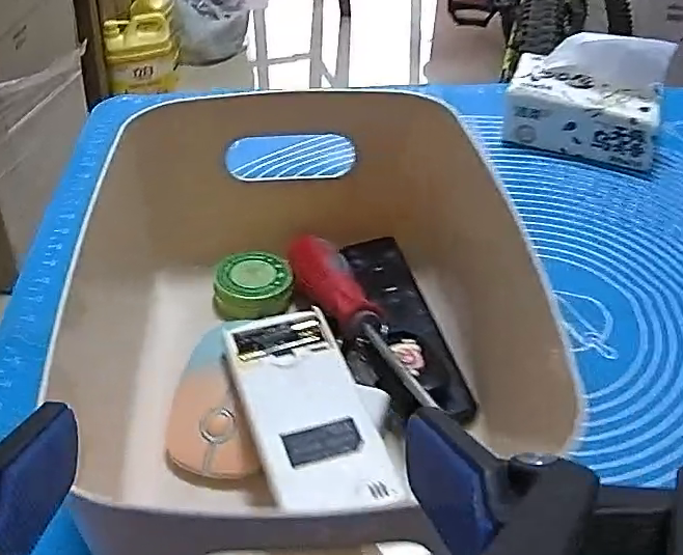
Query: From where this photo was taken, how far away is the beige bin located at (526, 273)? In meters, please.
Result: I'd estimate 0.338 m.
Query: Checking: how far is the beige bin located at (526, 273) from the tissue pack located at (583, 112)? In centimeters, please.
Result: Close to 31.9 cm.
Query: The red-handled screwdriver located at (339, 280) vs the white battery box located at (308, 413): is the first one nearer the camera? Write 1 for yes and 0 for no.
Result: 0
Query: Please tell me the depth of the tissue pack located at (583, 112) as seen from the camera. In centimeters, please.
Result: Approximately 60.4 cm.
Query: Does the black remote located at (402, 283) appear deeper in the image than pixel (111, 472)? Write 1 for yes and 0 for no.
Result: 1
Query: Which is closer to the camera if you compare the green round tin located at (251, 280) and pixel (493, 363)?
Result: Pixel (493, 363) is closest.
